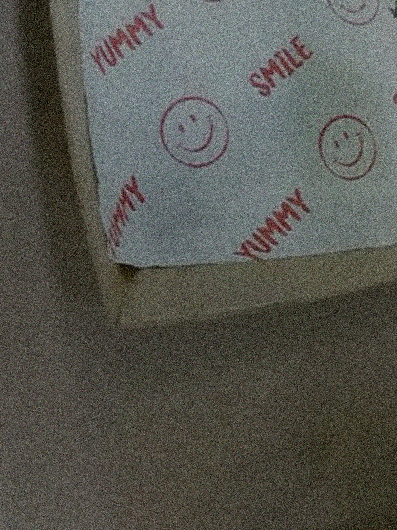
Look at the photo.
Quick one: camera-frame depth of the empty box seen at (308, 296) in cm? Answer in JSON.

{"estimate_cm": 15}

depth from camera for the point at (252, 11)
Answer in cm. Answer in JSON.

{"estimate_cm": 17}

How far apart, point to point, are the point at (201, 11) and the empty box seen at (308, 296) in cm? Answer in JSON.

{"estimate_cm": 8}

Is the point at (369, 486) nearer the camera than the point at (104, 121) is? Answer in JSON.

{"estimate": false}

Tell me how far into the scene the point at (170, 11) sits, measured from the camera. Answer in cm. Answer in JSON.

{"estimate_cm": 16}

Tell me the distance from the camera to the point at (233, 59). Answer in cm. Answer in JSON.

{"estimate_cm": 17}

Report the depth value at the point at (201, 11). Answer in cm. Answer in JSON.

{"estimate_cm": 16}

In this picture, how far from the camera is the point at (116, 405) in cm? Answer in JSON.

{"estimate_cm": 16}

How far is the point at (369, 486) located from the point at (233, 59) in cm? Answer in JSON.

{"estimate_cm": 13}

